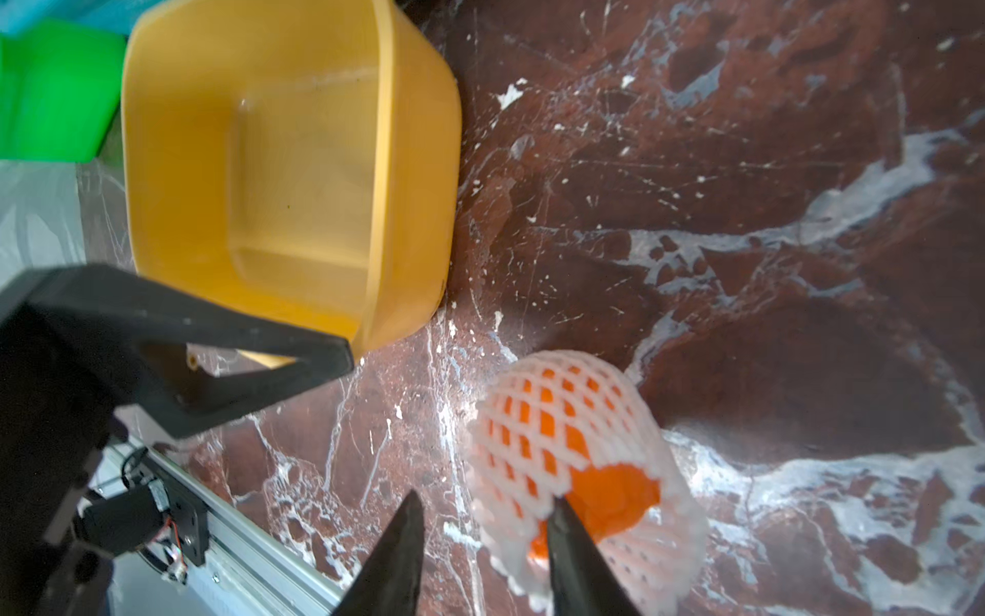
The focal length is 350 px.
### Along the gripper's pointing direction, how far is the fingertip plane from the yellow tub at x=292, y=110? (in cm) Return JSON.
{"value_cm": 20.4}

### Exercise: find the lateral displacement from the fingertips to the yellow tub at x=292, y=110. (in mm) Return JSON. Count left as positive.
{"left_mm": 131}

